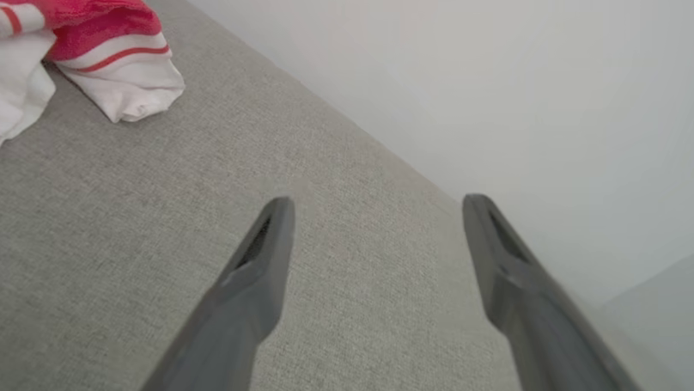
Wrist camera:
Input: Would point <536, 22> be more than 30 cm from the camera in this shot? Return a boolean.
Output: true
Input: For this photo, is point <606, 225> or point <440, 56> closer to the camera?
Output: point <440, 56>
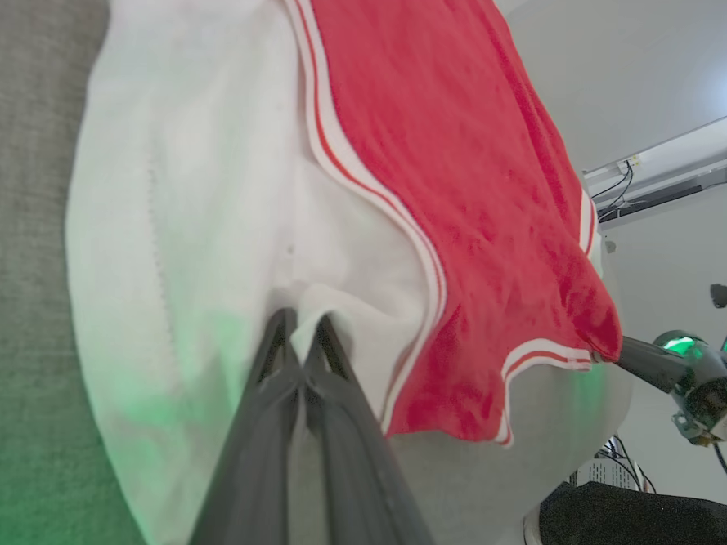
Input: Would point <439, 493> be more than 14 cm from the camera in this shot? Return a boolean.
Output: true
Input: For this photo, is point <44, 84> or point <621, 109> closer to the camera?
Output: point <44, 84>
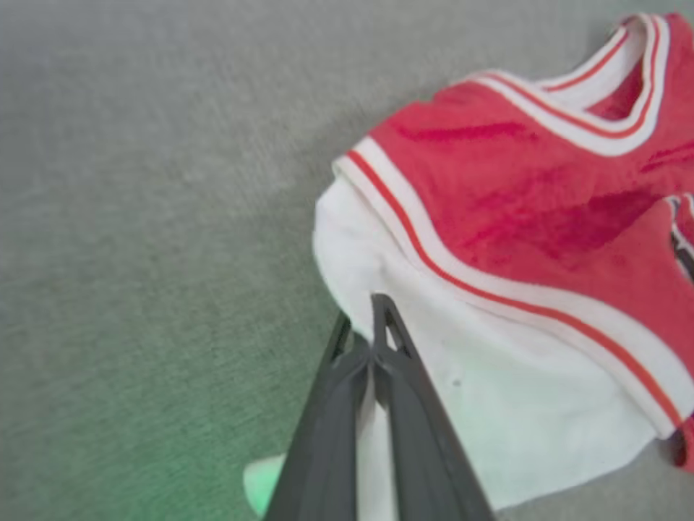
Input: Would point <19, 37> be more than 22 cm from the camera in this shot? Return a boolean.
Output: false
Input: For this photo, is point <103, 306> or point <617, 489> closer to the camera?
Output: point <103, 306>
